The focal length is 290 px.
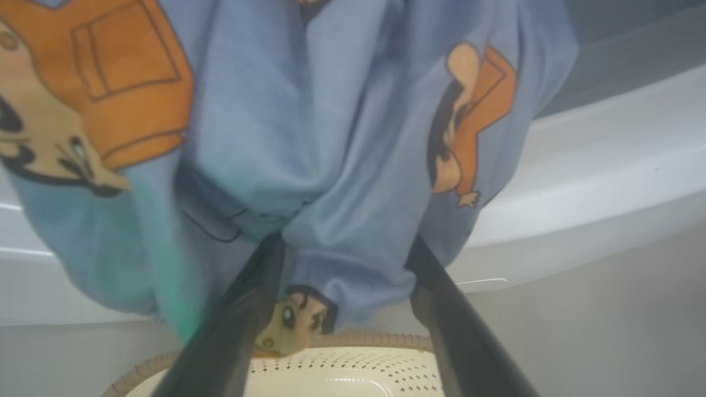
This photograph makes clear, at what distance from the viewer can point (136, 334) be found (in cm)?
29.9

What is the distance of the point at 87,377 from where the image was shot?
0.897 ft

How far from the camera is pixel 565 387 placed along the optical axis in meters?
0.360

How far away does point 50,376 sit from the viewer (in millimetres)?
266

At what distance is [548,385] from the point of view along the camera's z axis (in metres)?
0.356

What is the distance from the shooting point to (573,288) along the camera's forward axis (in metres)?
0.430

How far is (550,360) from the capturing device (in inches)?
14.66

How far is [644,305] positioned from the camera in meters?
0.443

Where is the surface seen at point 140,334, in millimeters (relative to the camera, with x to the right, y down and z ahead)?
(-224, 144, 300)

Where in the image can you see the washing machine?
(595, 176)

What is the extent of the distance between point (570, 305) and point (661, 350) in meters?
0.158

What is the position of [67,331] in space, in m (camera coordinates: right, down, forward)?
(-0.295, 0.139, 0.286)
